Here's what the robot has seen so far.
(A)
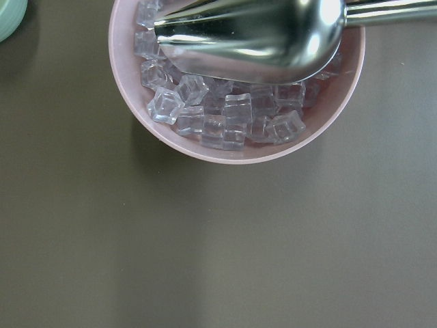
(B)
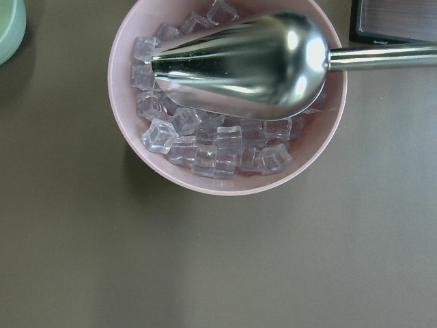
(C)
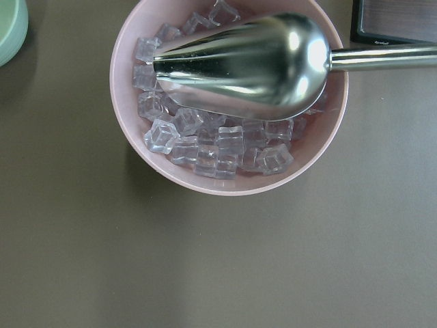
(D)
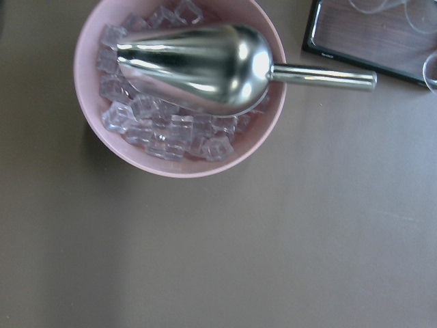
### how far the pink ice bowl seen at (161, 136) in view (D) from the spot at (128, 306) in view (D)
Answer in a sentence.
distance from the pink ice bowl seen at (161, 136) in view (D) to the spot at (128, 306) in view (D) is roughly 21.0 cm

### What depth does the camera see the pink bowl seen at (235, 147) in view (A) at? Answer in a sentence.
The distance between the lens and the pink bowl seen at (235, 147) in view (A) is 29.2 cm.

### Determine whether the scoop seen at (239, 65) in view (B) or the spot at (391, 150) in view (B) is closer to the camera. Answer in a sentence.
Comparing the scoop seen at (239, 65) in view (B) and the spot at (391, 150) in view (B), the smaller distance from the camera belongs to the scoop seen at (239, 65) in view (B).

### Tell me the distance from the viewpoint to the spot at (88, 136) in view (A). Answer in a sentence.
The spot at (88, 136) in view (A) sits 33.9 cm from the camera.

